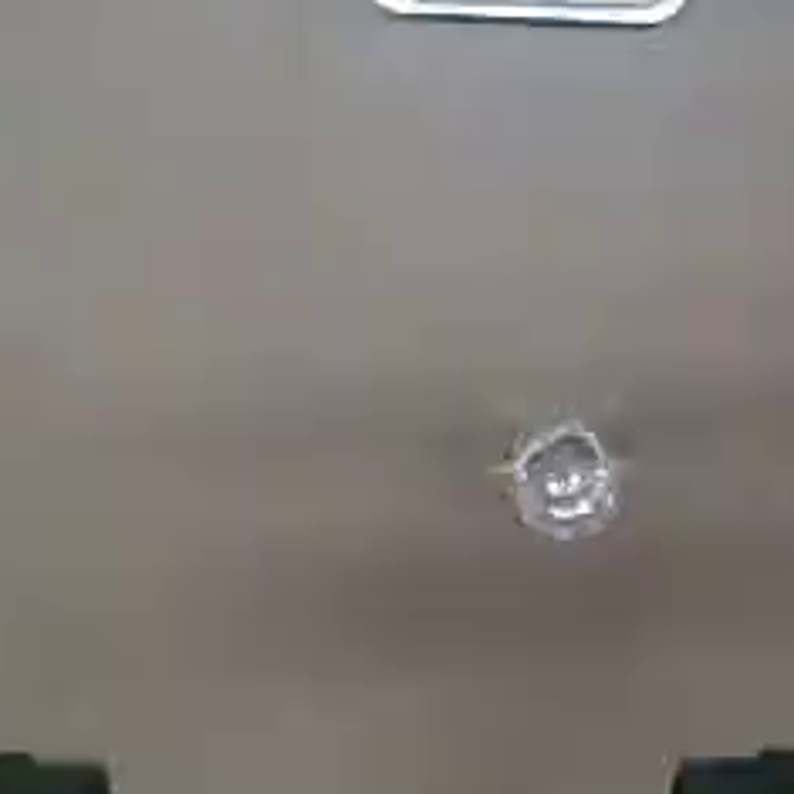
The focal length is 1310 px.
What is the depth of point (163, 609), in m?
0.66
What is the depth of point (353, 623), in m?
0.66
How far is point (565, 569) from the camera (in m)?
0.66
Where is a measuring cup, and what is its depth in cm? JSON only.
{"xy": [565, 484], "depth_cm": 63.8}
